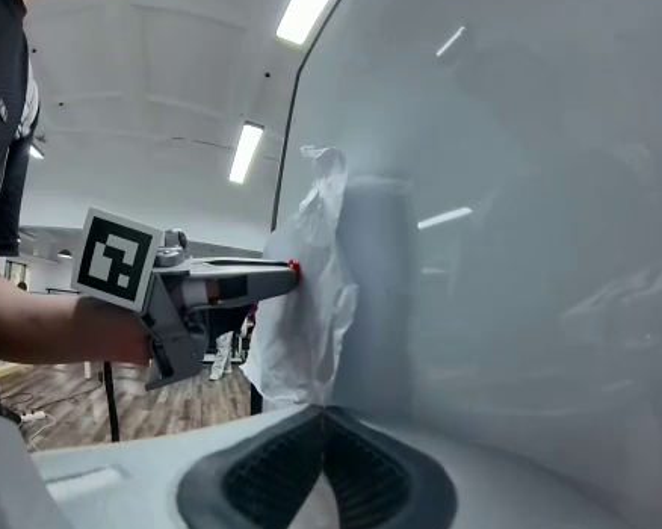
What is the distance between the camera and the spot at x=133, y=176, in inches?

121.7

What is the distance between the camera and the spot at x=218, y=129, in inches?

119.9

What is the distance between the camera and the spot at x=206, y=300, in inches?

7.1

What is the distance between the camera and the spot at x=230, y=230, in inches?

163.8

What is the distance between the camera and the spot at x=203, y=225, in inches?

154.4

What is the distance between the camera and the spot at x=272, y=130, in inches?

124.4

